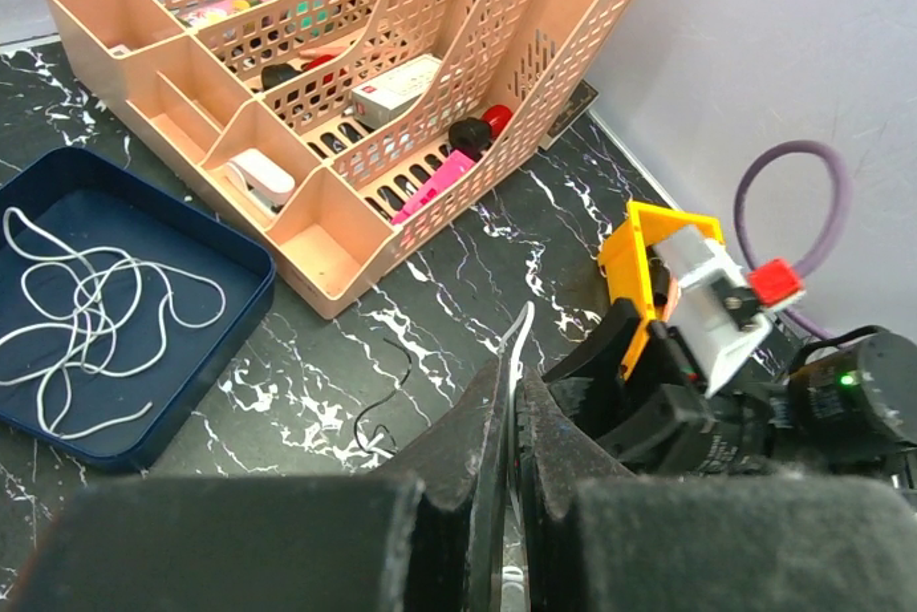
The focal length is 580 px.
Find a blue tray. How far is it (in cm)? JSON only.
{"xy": [85, 201], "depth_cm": 46.4}
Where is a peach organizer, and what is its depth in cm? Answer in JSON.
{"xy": [515, 28], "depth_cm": 57.2}
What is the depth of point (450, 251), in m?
0.583
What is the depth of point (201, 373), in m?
0.405
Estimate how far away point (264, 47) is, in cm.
56.0
